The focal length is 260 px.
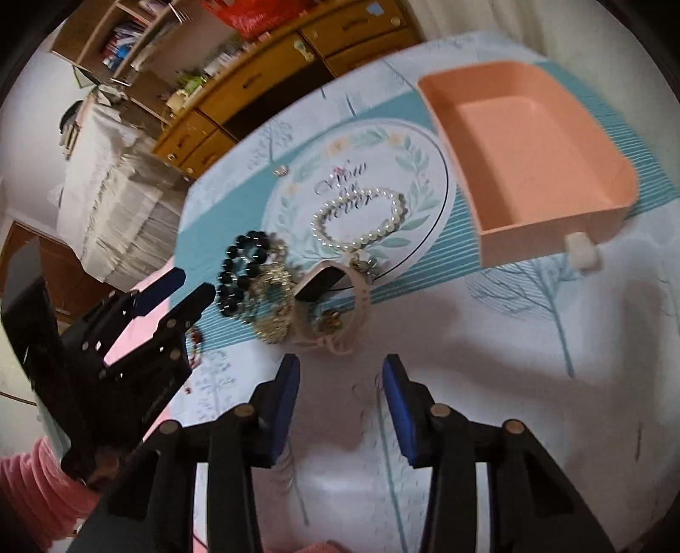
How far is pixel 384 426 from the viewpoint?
15.6cm

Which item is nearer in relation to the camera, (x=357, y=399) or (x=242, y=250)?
(x=357, y=399)

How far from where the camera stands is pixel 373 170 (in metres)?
0.218

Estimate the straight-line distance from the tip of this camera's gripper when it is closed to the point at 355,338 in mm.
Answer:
56

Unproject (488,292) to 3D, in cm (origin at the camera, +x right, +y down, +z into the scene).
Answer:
(9.4, -0.1, 14.7)

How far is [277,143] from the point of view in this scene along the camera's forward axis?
318 millimetres

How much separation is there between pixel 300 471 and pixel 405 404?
0.151 m

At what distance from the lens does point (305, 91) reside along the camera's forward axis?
2.457 ft

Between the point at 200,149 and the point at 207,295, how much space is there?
1.104 meters

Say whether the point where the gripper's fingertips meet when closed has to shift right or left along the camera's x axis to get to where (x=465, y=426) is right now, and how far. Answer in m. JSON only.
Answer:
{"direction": "right", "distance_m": 0.038}

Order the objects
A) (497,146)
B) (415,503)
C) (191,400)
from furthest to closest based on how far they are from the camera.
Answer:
(191,400) → (497,146) → (415,503)

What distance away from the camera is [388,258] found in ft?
0.618

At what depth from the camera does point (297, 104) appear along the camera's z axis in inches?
13.18

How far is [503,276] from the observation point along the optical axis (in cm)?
14.4

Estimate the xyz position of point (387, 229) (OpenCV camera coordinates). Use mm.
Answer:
(35, -48, 192)

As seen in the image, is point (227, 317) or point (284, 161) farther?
point (284, 161)

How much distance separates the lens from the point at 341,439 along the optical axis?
0.167 m

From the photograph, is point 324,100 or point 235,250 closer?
point 235,250

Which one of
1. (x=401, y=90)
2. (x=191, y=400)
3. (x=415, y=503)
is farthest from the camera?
(x=191, y=400)

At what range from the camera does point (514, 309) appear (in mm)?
136

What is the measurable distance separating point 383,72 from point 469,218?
273mm

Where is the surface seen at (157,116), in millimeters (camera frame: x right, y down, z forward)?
(-936, -905, 847)

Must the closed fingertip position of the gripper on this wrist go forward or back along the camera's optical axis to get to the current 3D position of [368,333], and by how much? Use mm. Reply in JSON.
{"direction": "forward", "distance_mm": 51}

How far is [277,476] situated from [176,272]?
0.197 meters

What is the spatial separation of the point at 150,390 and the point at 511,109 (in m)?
0.352

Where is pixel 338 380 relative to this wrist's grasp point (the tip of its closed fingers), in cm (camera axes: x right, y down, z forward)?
(-0.3, 2.7, 5.3)

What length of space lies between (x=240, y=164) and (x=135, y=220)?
4.047 feet
